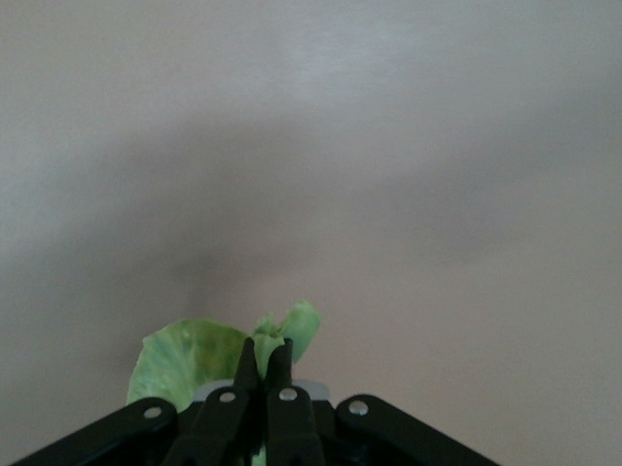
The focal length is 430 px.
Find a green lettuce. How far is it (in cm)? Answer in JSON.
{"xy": [178, 363], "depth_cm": 16.5}
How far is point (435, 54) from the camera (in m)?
0.319
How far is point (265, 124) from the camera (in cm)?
32.4
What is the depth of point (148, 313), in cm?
35.6
